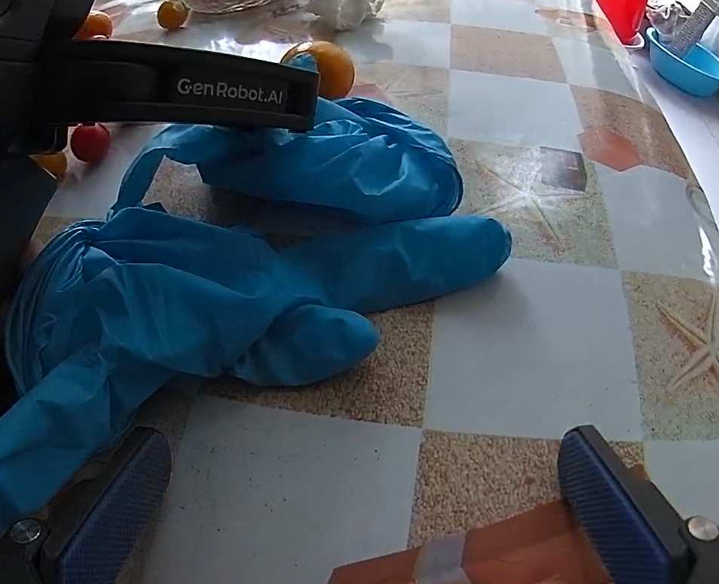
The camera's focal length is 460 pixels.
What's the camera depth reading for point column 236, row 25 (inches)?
10.5
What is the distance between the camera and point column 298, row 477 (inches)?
4.4
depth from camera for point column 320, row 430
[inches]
4.7
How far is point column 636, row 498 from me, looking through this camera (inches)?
2.8
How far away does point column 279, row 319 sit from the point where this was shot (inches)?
5.0
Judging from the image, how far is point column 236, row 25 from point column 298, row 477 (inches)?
11.2
